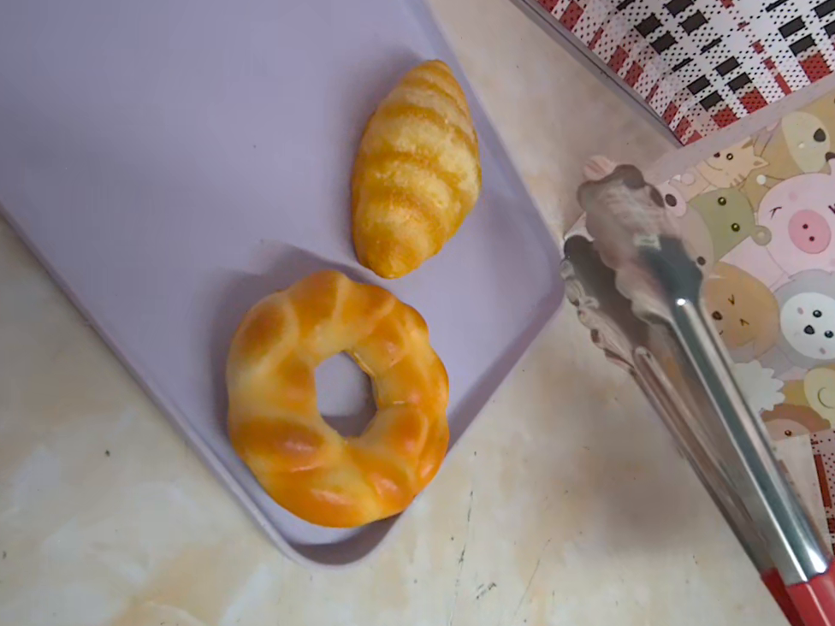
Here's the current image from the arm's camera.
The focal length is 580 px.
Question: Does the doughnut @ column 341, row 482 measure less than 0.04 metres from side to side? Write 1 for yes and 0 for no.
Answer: 0

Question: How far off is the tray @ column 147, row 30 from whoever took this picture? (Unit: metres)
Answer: 0.244 metres

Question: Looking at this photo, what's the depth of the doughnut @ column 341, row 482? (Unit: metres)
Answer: 0.227 metres

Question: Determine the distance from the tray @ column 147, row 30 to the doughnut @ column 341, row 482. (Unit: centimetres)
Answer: 19.8 centimetres

